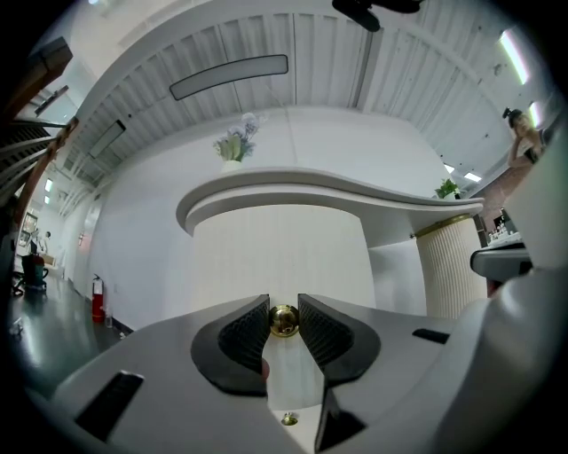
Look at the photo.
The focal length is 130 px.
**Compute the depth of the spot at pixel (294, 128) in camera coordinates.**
That's 1141 mm.

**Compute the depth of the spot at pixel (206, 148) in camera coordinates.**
That's 1104 mm.

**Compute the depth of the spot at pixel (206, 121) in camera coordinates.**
That's 1359 mm.

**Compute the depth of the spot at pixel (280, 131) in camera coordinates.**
That's 1126 mm.

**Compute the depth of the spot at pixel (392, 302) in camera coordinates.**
That's 608 mm.

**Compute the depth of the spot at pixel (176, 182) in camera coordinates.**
That's 969 mm.

